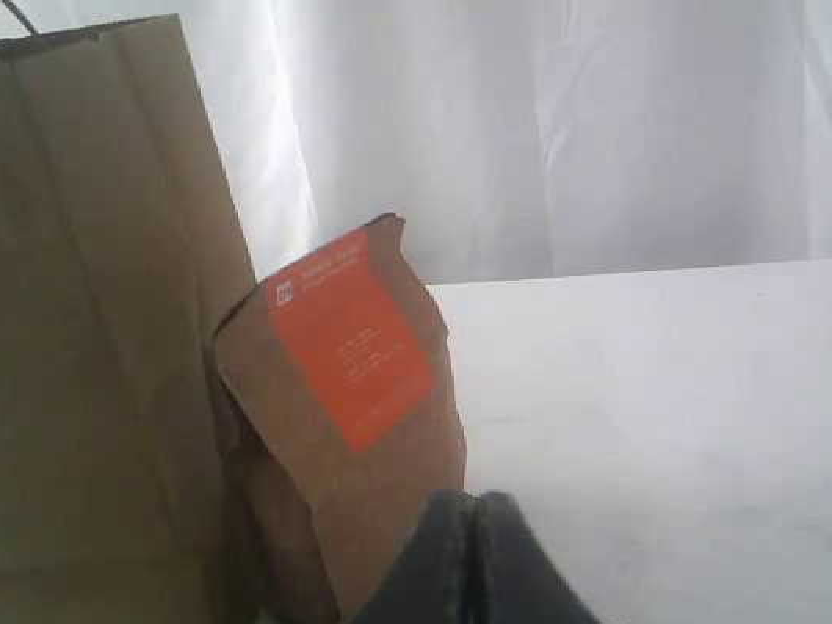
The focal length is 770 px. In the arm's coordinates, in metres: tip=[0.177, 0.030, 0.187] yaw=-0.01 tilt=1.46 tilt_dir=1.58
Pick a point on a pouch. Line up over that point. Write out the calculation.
Pouch: pixel (350, 424)
Spot straight below the gripper: below the picture
Gap right in the picture ~ -0.063 m
Gap up in the picture ~ 0.190 m
Picture right, in the arm's axes = (cos(yaw), sin(yaw)) = (cos(-0.01), sin(-0.01)) = (1.000, -0.010)
Picture up, in the arm's axes = (-sin(yaw), cos(yaw)) = (0.010, 1.000)
Move = gap right * picture right + gap up * picture up = -0.063 * (1.000, -0.010) + 0.190 * (0.010, 1.000) = (-0.061, 0.191) m
Goal = tip + move = (0.177, 0.030) + (-0.061, 0.191) = (0.116, 0.221) m
Distance to move = sqrt((-0.061)**2 + 0.191**2) = 0.201 m
Lined up already (within 0.02 m)? 0.201 >= 0.02, so no
